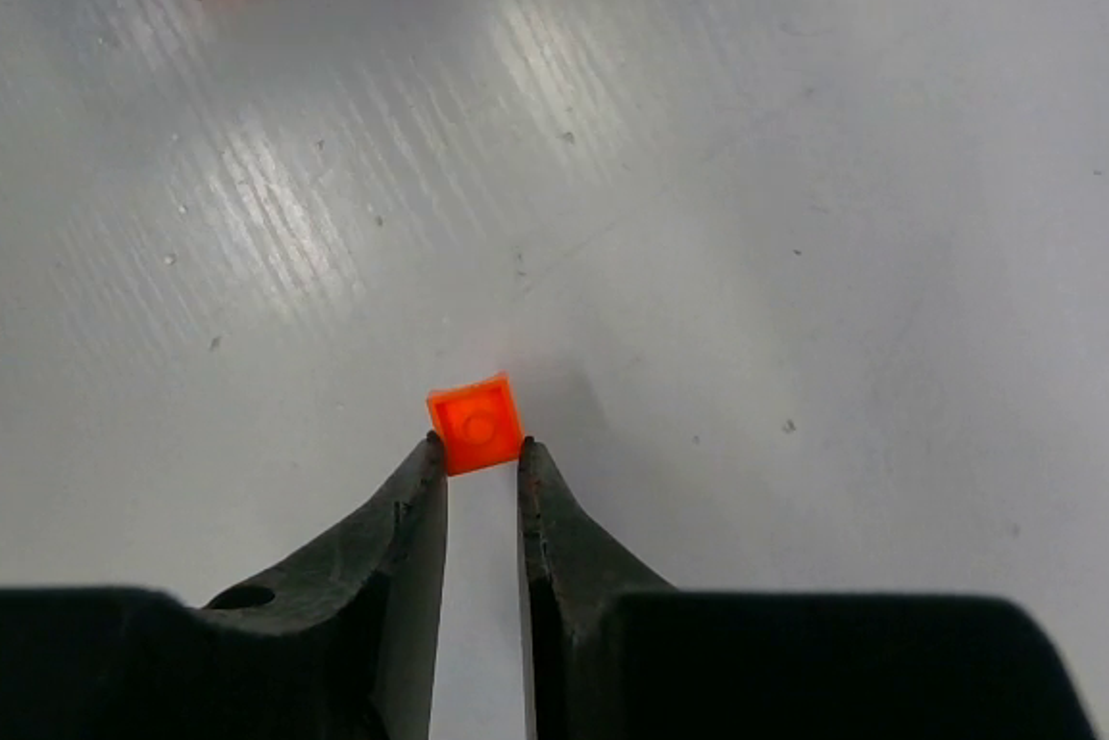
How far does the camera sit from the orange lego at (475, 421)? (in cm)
14.8 cm
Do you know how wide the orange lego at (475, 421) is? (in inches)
0.6 in
